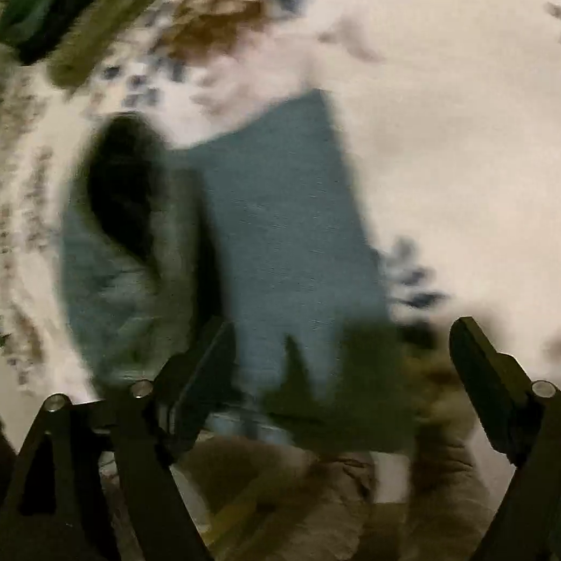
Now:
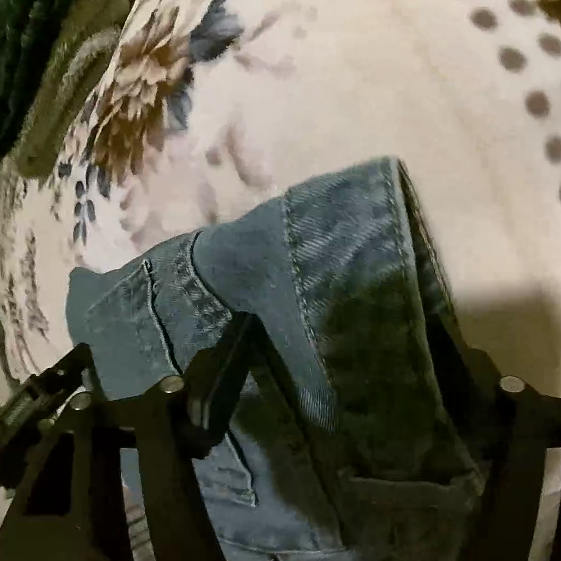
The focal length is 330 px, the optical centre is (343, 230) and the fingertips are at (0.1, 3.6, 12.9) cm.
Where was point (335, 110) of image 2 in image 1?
[441, 20]
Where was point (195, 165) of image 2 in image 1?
[305, 43]
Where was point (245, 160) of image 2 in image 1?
[361, 42]
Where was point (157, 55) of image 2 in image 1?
out of view
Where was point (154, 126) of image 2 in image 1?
[256, 16]
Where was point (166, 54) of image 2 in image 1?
out of view
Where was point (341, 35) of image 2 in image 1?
out of view
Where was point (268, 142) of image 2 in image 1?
[384, 33]
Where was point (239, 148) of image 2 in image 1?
[357, 32]
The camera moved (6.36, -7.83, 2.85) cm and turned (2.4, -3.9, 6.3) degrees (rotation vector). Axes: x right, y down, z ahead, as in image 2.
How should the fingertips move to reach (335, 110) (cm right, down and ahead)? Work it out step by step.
In image 1: (441, 20)
Lens distortion: too large to triangulate
Estimated depth: about 14.5 cm
Right of the camera: about -0.4 cm
Down from the camera: about -5.5 cm
Offset = (right, down, depth) - fingertips = (-0.4, -5.5, 14.5) - (0.1, 3.6, 12.9) = (-0.5, -9.1, 1.6) cm
Between the fingers? no
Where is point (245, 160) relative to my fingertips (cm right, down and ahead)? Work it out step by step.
In image 1: (361, 42)
Lens distortion: noticeable, but triangulation still works here
Corrected for the turn = (361, 42) rotated by (-2.4, 3.9, -6.3) degrees = (363, 57)
Disparity in x = 363 - 245 = 118 px
Pixels from centre = 363 - 343 = 20 px
Depth = (focal length * move right - pixels from centre * move ahead) / disparity = (330 * 6.36 - 20 * 2.85) / 118 = (2098.8 - 57) / 118 = 2041.8 / 118 = 17.3 cm
Right of the camera: about -5.4 cm
Down from the camera: about -3.8 cm
Offset = (right, down, depth) - fingertips = (-5.4, -3.8, 17.3) - (0.1, 3.6, 12.9) = (-5.5, -7.4, 4.4) cm
Between the fingers? no
